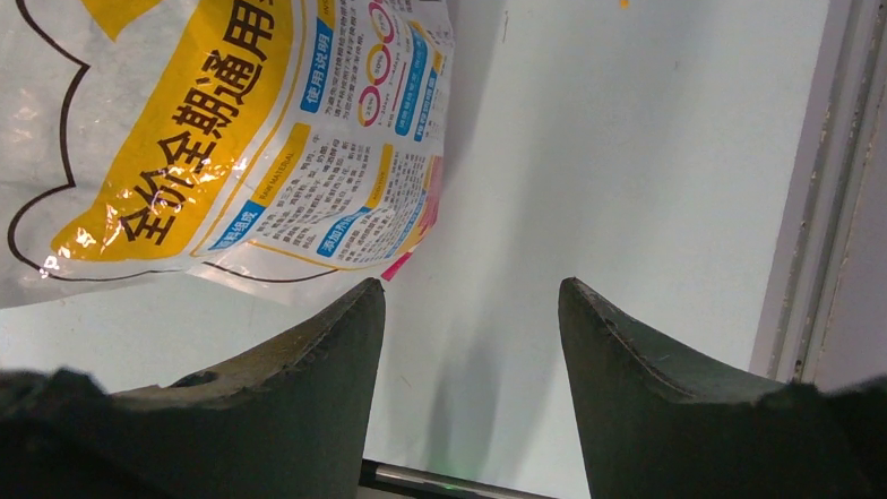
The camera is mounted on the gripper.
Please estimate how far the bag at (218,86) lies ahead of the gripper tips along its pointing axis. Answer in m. about 0.054 metres
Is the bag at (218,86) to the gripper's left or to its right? left
